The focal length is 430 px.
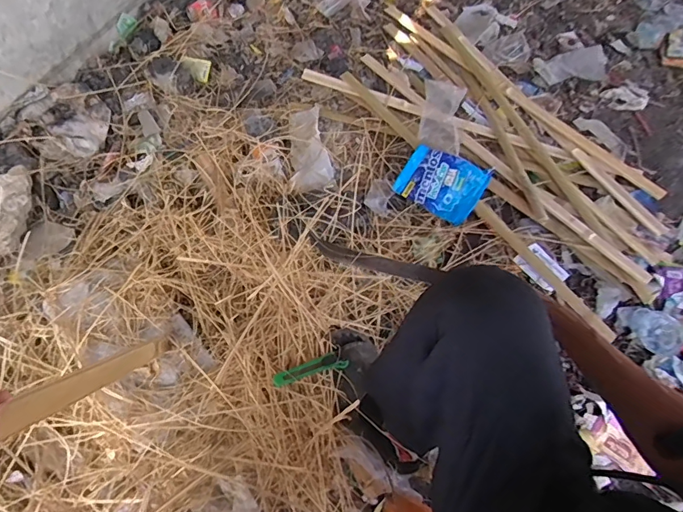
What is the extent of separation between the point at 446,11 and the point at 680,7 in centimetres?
67.8

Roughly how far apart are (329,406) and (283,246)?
31.8 cm

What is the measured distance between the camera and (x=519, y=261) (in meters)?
1.027

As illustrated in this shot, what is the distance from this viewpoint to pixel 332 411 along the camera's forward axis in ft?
2.556

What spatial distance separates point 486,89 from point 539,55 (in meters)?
0.222

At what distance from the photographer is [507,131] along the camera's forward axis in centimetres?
115.7

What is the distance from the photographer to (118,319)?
0.756 meters

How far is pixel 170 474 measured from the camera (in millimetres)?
719

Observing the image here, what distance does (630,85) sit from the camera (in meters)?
1.232

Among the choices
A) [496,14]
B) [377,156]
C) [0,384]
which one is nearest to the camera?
[0,384]

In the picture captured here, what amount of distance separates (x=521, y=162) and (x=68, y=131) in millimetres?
1119

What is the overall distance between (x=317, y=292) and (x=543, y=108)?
0.810 metres

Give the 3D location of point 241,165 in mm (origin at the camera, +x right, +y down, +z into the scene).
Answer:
(-231, -206, 973)

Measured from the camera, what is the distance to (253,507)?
0.753m

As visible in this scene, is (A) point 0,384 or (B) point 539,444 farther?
(A) point 0,384

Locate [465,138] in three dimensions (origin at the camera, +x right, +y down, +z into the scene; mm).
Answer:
(307, -296, 1127)

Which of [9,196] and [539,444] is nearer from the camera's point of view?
[539,444]

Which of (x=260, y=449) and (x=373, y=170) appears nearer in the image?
(x=260, y=449)

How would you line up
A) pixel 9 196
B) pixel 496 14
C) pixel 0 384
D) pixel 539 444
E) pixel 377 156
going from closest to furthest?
pixel 539 444, pixel 0 384, pixel 9 196, pixel 377 156, pixel 496 14

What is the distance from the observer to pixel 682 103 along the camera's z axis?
3.927 ft

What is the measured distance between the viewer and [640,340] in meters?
0.976

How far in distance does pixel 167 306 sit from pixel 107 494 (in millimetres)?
324

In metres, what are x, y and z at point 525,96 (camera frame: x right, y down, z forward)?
(0.479, -0.421, 1.200)
